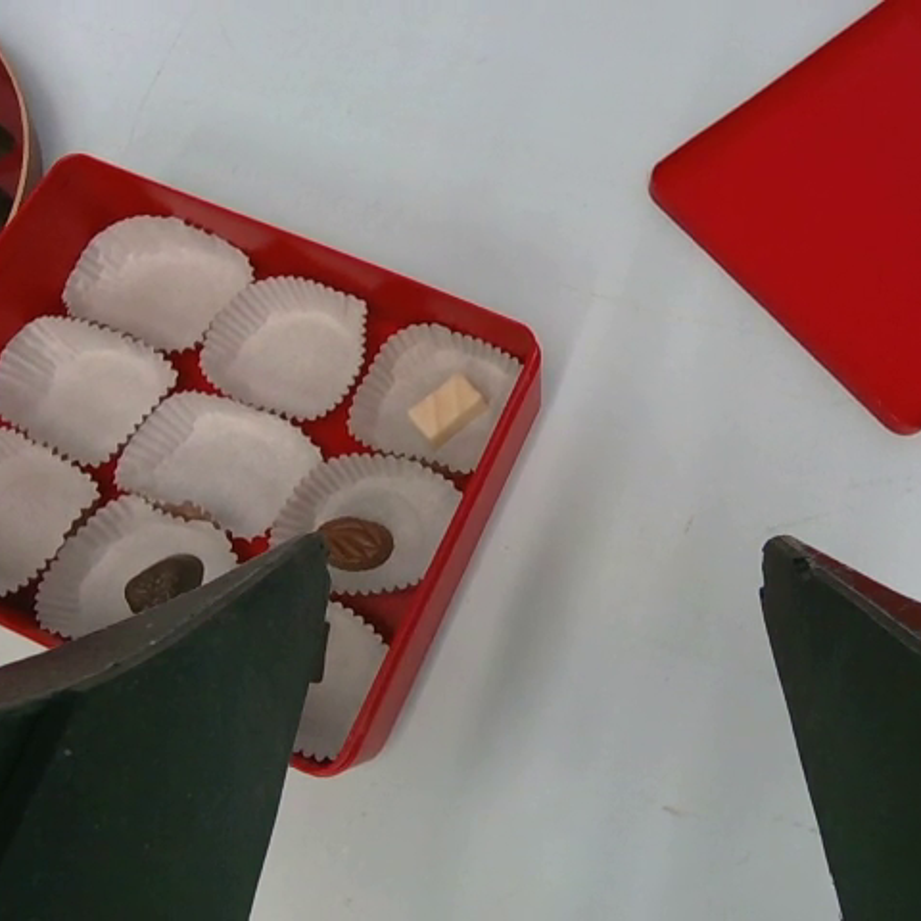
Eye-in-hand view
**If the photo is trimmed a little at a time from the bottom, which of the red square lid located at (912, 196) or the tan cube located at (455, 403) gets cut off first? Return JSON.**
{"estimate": "the tan cube"}

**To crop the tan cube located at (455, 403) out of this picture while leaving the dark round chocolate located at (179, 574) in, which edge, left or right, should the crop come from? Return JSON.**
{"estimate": "right"}

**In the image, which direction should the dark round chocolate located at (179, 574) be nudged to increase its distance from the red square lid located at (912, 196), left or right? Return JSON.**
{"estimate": "left"}

